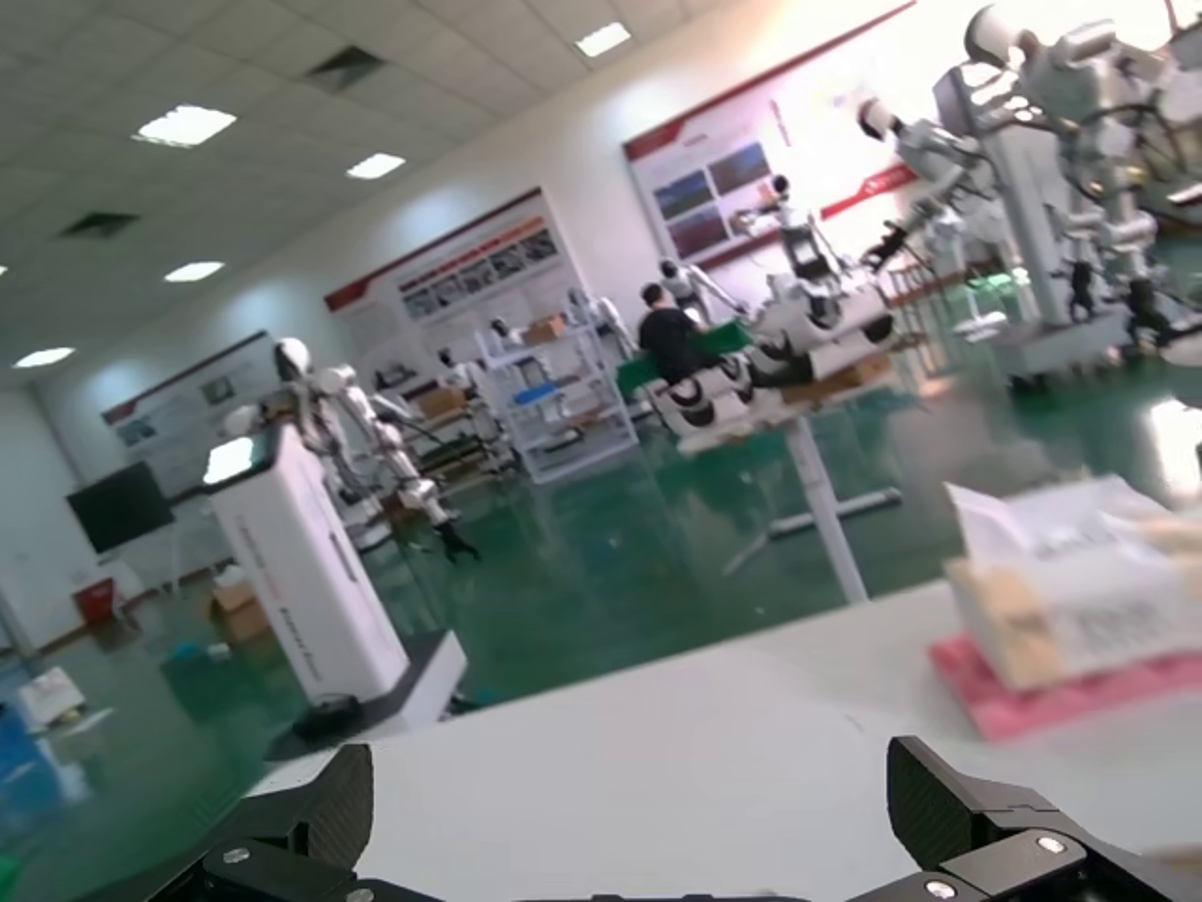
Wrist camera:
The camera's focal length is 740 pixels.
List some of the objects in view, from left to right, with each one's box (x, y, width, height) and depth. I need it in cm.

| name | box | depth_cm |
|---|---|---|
| black monitor | [68, 462, 107, 92] | 659.3 |
| wall poster board | [101, 333, 179, 169] | 692.1 |
| cardboard box | [205, 581, 65, 64] | 455.0 |
| white robot base | [205, 423, 261, 336] | 214.6 |
| wall poster board | [325, 190, 255, 203] | 641.8 |
| white table | [357, 583, 845, 319] | 59.0 |
| cardboard box | [415, 387, 53, 32] | 592.5 |
| white shelf rack | [477, 314, 162, 171] | 547.2 |
| wall poster board | [624, 2, 291, 267] | 593.3 |
| white robot base | [648, 355, 107, 83] | 186.7 |
| white table | [678, 378, 224, 227] | 180.2 |
| white robot base | [749, 276, 143, 105] | 169.7 |
| pink foam pad | [928, 633, 274, 107] | 50.3 |
| tissue box | [945, 477, 257, 215] | 48.7 |
| white robot base | [980, 308, 149, 77] | 274.7 |

